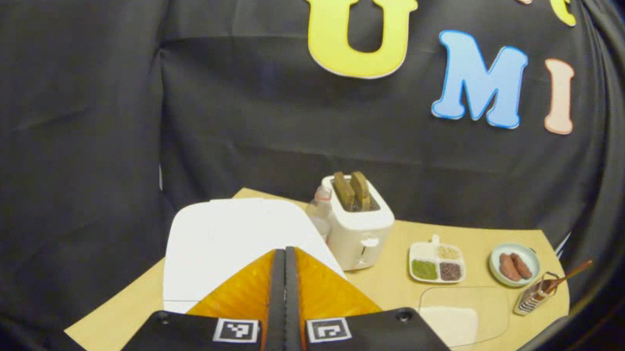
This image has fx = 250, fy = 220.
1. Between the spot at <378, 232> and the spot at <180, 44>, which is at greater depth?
the spot at <180, 44>
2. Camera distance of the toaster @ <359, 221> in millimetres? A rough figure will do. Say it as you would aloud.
five hundred one millimetres
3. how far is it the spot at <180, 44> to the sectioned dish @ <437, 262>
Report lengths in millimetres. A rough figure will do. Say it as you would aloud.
one thousand one hundred thirty-nine millimetres
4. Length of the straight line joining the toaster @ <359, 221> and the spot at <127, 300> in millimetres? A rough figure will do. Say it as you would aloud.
five hundred twenty-six millimetres
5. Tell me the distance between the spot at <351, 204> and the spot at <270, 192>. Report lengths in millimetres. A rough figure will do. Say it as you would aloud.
four hundred eleven millimetres
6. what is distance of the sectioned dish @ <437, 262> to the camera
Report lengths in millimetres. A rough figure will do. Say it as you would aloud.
five hundred sixty-five millimetres
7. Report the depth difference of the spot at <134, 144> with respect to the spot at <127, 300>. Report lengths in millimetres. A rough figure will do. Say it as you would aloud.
three hundred forty-four millimetres
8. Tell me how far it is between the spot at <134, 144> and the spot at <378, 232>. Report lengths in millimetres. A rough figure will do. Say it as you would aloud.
eight hundred three millimetres
